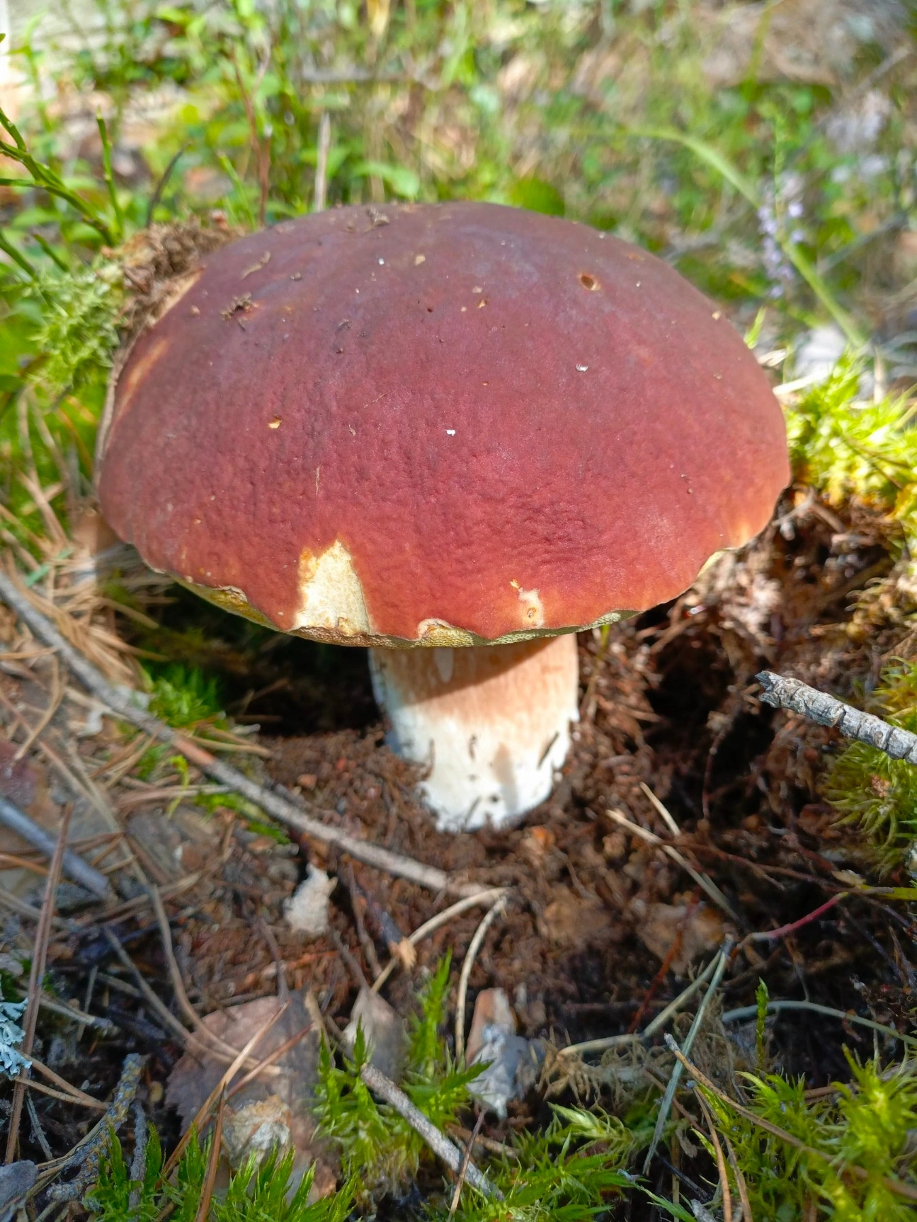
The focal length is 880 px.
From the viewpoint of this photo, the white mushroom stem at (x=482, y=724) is 8.7 in away.
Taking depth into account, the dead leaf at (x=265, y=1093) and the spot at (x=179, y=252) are 7.5 in apart.
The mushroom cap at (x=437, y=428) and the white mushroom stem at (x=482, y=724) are 3.6 in apart.
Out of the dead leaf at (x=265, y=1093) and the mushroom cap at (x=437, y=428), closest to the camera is the mushroom cap.
